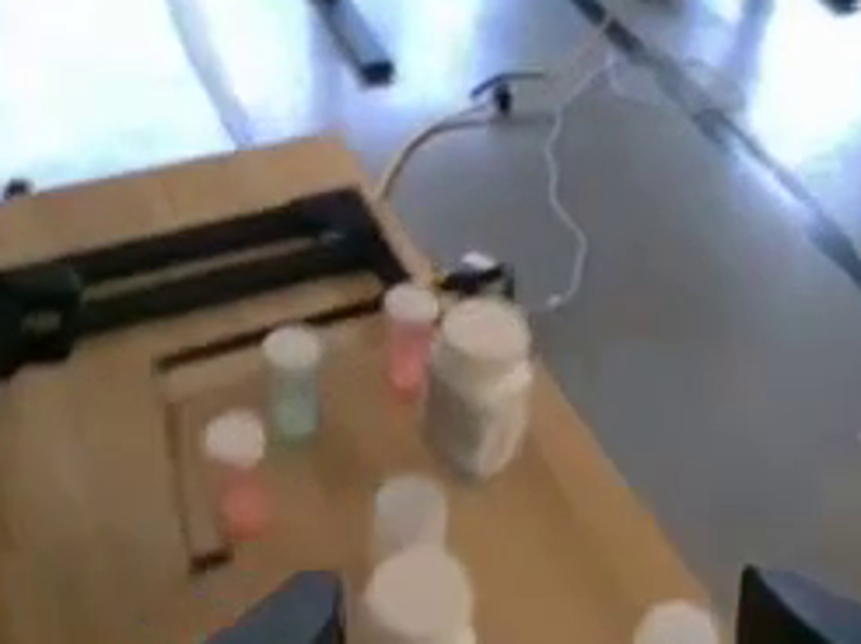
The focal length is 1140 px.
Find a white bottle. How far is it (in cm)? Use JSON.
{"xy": [481, 358], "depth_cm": 52.2}
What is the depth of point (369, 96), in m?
2.581
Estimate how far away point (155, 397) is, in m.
0.794
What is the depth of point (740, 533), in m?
1.810
